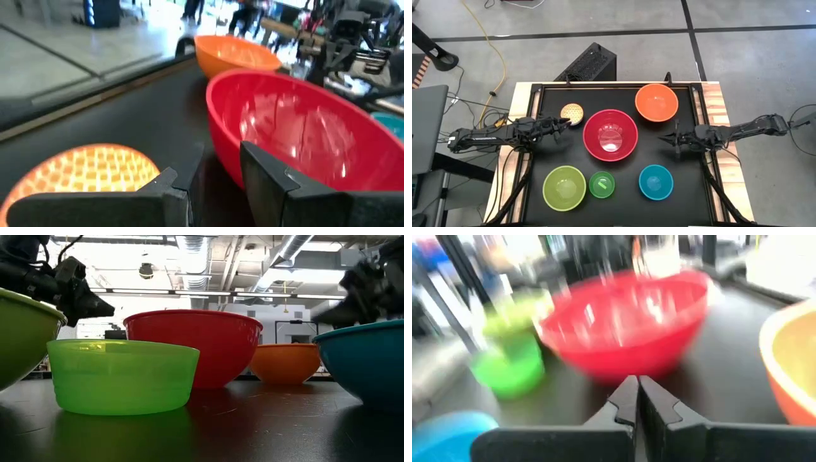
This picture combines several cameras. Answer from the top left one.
Tell me the horizontal and vertical moves to align the end effector with the yellow bowl seen at column 88, row 170. (in centimeters)
13.2 cm to the left and 7.2 cm down in the gripper frame.

Q: how far are the fingertips from the red bowl seen at column 303, row 132 (centimeters)?
Around 26.4 cm to the red bowl seen at column 303, row 132.

Looking down the gripper's axis, how far ahead of the tips is the yellow bowl seen at column 88, row 170 (centimeters)?
Still 8.4 cm.

